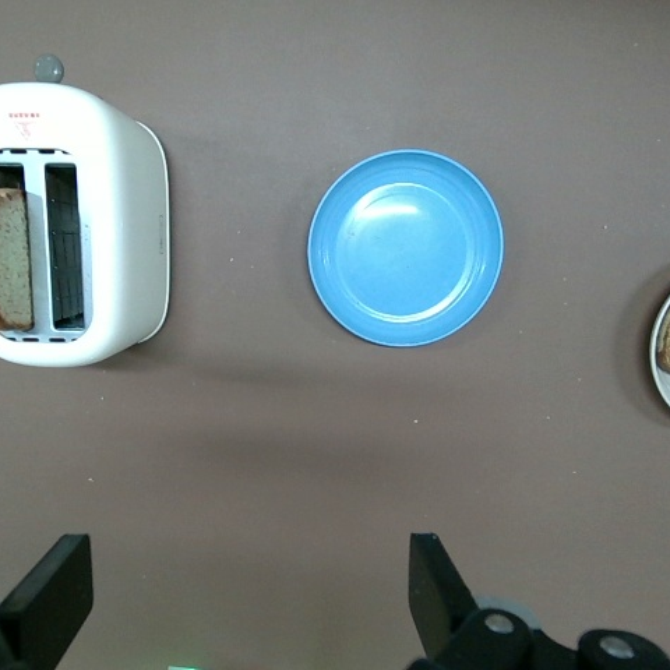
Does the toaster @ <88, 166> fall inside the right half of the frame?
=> no
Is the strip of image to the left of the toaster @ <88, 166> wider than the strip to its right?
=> no
